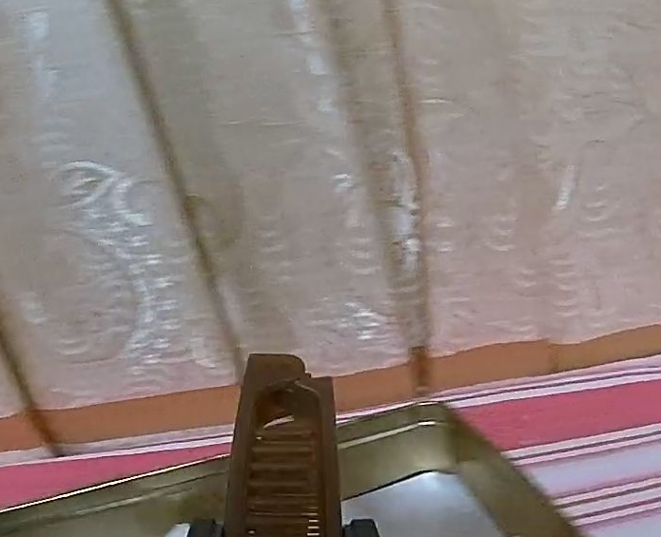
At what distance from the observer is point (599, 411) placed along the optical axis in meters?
0.334

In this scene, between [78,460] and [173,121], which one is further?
[78,460]

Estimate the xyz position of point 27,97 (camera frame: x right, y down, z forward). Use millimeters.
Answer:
(-173, -109, 303)

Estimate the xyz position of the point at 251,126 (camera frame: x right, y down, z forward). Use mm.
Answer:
(-44, -83, 330)

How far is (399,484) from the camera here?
0.920 ft

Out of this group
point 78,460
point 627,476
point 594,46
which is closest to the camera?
point 627,476

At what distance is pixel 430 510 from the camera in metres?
0.257

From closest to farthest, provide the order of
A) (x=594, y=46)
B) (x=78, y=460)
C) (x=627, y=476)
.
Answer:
(x=627, y=476), (x=594, y=46), (x=78, y=460)

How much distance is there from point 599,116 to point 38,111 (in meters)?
0.334

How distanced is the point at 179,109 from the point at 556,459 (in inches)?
11.63

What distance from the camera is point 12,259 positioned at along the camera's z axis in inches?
13.37

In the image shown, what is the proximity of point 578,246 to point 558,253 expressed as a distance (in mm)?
15

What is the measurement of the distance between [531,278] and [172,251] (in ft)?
0.733

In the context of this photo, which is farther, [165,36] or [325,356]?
[325,356]

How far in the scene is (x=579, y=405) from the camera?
0.345m

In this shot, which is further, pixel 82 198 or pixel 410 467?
pixel 82 198

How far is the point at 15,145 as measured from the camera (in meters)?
0.313

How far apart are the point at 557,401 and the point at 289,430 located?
279 mm

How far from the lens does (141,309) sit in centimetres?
35.0

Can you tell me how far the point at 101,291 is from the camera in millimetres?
344

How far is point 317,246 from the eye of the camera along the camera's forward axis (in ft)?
1.151

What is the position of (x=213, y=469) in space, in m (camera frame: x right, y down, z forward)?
(-0.056, 0.096, 0.265)

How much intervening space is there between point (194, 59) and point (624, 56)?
0.259 metres
